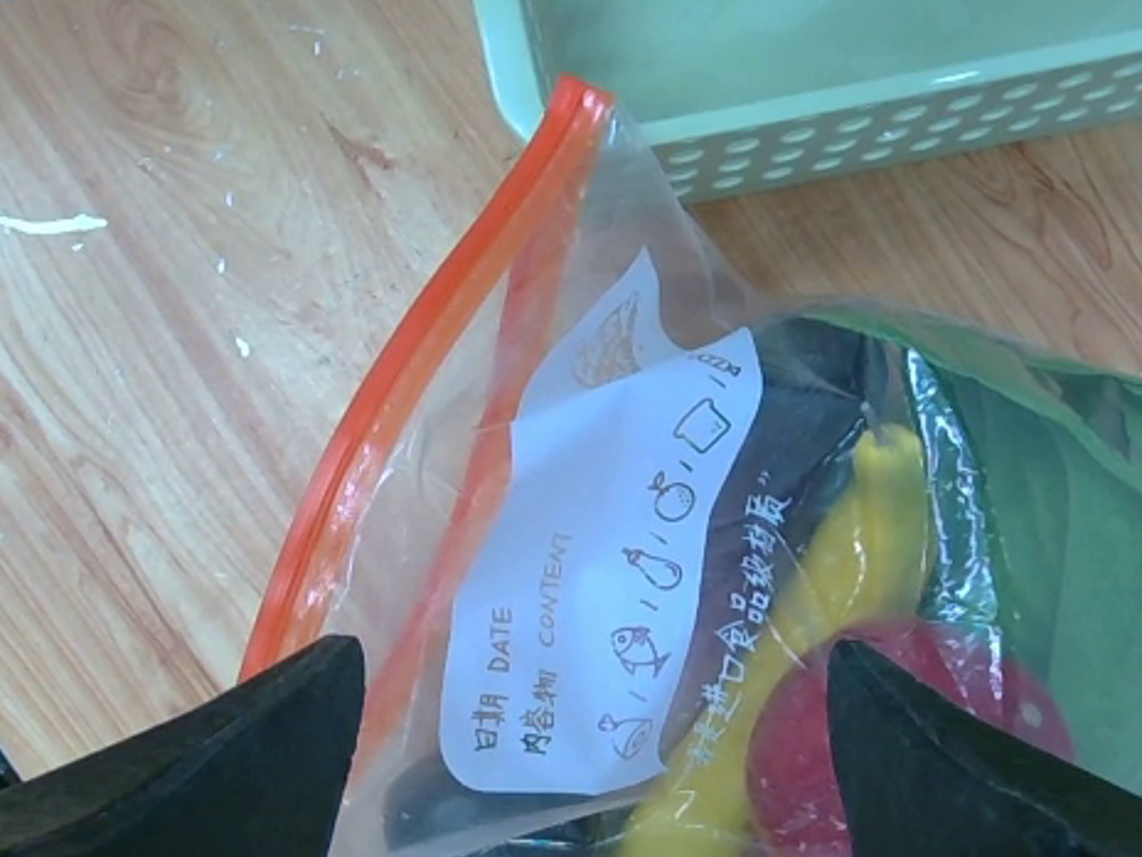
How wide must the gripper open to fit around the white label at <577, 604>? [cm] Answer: Approx. 4.4 cm.
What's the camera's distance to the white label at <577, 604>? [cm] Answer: Approx. 19.7 cm.
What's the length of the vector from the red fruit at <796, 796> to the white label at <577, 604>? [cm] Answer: Approx. 6.7 cm.
